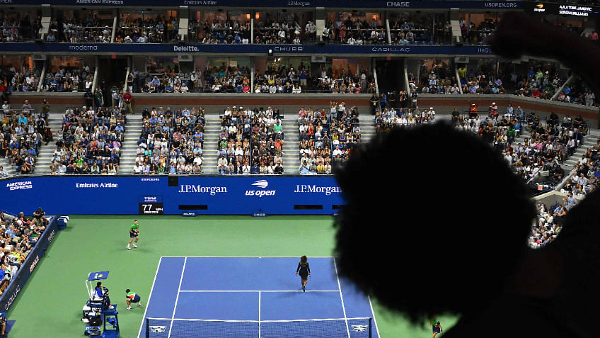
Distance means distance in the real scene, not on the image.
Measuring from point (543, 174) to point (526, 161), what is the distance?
1.12 m

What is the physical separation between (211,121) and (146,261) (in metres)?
13.8

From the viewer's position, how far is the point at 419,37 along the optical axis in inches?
1914

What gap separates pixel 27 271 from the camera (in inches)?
1250

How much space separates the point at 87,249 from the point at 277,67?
18322 mm

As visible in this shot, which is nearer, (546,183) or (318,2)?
(546,183)

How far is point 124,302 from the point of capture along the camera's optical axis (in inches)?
1174

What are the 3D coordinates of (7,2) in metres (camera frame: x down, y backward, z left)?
(-8.79, -47.48, 15.48)

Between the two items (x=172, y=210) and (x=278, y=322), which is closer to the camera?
(x=278, y=322)

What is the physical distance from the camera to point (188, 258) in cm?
3431

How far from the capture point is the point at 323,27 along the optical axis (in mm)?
48560

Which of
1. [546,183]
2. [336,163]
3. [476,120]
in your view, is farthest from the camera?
[476,120]

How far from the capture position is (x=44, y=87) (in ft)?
155

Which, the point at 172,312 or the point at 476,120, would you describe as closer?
the point at 172,312

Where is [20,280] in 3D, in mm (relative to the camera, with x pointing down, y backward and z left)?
(3870, -30773, 9718)

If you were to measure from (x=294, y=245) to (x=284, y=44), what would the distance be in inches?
606

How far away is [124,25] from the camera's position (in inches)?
1928

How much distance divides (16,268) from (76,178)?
9.35 metres

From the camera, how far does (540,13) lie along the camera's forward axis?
154 feet

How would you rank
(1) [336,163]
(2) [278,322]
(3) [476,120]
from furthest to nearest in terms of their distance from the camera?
(3) [476,120], (2) [278,322], (1) [336,163]

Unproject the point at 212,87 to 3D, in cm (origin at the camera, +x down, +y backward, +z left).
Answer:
(-436, -4742, 468)

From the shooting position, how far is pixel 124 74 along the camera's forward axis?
1948 inches

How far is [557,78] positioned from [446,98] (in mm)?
6170
